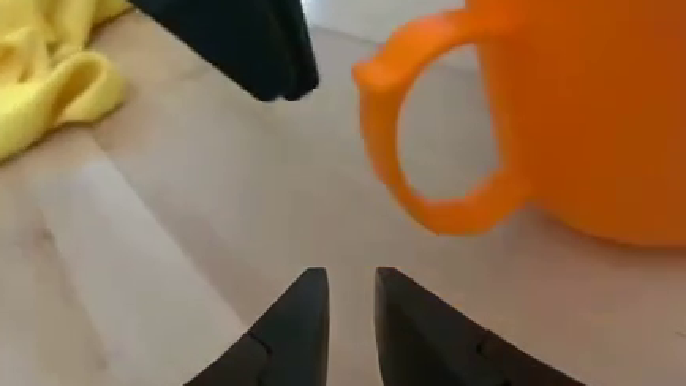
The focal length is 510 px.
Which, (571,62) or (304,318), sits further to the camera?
(571,62)

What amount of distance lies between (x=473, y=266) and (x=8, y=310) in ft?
0.673

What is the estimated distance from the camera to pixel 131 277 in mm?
210

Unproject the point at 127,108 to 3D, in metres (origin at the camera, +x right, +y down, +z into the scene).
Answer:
(-0.139, -0.054, 0.323)

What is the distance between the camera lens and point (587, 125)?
0.377 ft

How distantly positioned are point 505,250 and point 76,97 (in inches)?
11.50

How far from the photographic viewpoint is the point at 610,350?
129 mm

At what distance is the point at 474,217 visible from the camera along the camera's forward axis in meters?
0.139

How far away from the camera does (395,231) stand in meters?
0.178

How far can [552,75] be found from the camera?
110 mm

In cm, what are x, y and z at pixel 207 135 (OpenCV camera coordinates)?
(-7.1, -3.0, 26.6)

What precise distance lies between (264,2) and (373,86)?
0.162 ft

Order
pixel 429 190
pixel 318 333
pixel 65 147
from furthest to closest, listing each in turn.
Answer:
pixel 65 147, pixel 429 190, pixel 318 333

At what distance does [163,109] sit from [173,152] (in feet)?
0.163

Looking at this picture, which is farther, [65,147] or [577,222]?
[65,147]

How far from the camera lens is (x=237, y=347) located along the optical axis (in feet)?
0.229

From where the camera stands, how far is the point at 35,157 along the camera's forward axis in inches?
12.79

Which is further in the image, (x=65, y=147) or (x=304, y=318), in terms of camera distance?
(x=65, y=147)

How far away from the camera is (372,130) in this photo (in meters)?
0.110

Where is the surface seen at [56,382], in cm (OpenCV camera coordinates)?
(-10.7, 7.1, 18.5)

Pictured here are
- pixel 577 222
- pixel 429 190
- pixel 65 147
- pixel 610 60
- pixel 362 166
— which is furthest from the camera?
pixel 65 147

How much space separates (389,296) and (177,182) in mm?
178

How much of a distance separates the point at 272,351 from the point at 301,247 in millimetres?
120
